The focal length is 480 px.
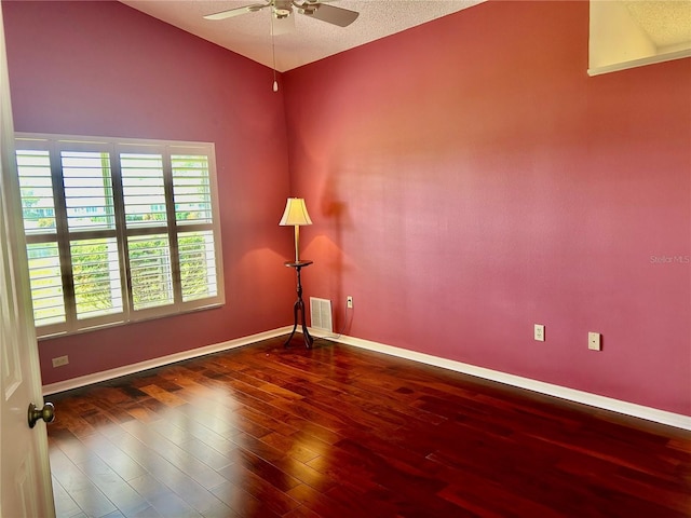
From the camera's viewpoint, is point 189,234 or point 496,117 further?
point 189,234

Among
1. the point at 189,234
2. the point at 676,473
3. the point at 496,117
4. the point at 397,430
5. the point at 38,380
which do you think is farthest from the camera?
the point at 189,234

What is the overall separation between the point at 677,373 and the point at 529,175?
1.56m

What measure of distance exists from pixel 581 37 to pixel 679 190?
114cm

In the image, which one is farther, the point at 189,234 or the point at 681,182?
the point at 189,234

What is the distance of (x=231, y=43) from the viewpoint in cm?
453

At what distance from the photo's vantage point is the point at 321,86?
15.7 feet

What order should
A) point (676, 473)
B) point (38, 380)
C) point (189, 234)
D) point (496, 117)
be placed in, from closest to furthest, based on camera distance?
point (38, 380) < point (676, 473) < point (496, 117) < point (189, 234)

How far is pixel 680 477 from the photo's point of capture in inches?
94.2

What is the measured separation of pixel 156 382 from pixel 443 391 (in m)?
2.33

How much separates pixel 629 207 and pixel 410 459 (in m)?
2.03

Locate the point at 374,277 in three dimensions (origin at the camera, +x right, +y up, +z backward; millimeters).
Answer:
(274, -181, -4613)

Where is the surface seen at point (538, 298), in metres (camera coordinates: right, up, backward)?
(1.39, -0.28, -3.47)

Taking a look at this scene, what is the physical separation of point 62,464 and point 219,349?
2.11 m

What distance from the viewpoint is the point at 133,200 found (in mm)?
4117

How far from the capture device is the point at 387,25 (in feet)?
13.0

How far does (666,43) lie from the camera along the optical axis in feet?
12.9

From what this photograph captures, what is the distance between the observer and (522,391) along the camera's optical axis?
3.52 m

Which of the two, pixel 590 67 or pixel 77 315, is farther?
pixel 77 315

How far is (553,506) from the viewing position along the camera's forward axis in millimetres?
2205

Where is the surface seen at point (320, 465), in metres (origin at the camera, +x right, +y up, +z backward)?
(-0.14, -1.13, -2.62)

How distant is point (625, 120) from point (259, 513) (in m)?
3.03

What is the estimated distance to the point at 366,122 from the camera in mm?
4457
